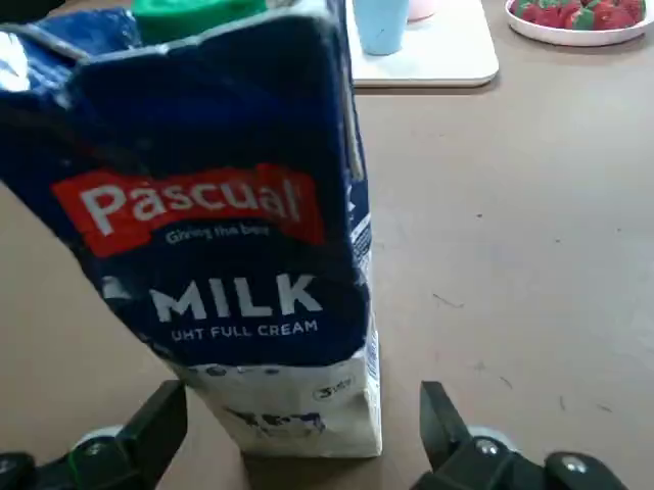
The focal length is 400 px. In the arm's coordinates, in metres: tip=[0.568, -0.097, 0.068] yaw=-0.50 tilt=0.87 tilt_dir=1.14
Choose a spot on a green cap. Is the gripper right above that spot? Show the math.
Green cap: pixel (165, 20)
Going straight down, the gripper lands at: (322, 440)
Error right in the image: about -0.015 m
Error up in the image: about 0.024 m
Image right, in the arm's axes = (cos(yaw), sin(yaw)) = (cos(-0.50), sin(-0.50)) = (0.878, -0.479)
Image up, in the arm's axes = (-sin(yaw), cos(yaw)) = (0.479, 0.878)
Move = error right * image right + error up * image up = -0.015 * (0.878, -0.479) + 0.024 * (0.479, 0.878) = (-0.002, 0.028) m
Goal = tip + move = (0.568, -0.097) + (-0.002, 0.028) = (0.566, -0.069) m
Distance to move = sqrt((-0.002)^2 + 0.028^2) = 0.028 m
Lined up (within 0.02 m)? 0.028 >= 0.02, so no
